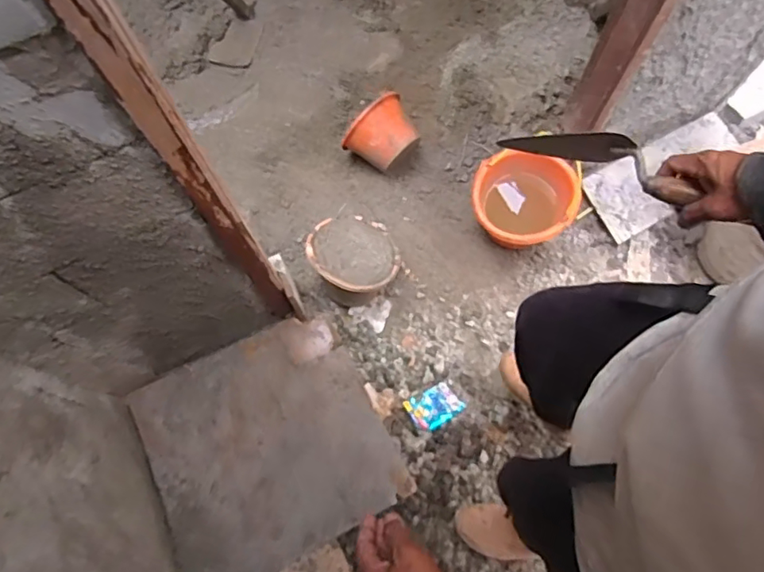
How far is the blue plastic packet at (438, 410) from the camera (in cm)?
148.9
